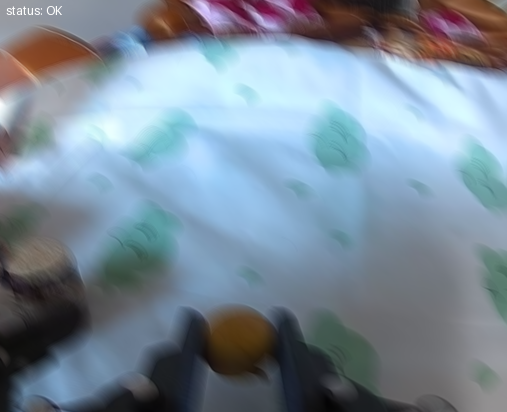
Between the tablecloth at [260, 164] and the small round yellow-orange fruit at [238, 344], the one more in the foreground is the small round yellow-orange fruit.
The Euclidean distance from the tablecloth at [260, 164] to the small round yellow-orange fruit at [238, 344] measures 15.9 cm.
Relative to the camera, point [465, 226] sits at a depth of 18.2 cm.
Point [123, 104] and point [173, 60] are 6.4 cm apart.
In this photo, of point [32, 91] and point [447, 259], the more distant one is point [32, 91].
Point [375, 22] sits 285.0 cm from the camera.
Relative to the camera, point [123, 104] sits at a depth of 30.4 cm.
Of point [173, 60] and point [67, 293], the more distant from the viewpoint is point [173, 60].
